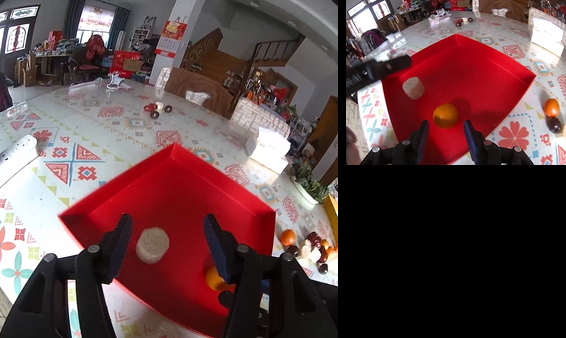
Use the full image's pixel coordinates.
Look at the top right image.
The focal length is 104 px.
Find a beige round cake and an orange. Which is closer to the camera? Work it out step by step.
Beige round cake: at (413, 88), depth ≈ 17.2 cm
Orange: at (445, 118), depth ≈ 12.9 cm
Comparison: 12.9 < 17.2
Answer: orange
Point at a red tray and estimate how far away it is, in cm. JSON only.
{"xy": [530, 80], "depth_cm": 14.2}
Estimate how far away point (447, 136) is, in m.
0.143
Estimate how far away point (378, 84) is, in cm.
26.2
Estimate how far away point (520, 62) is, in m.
0.197
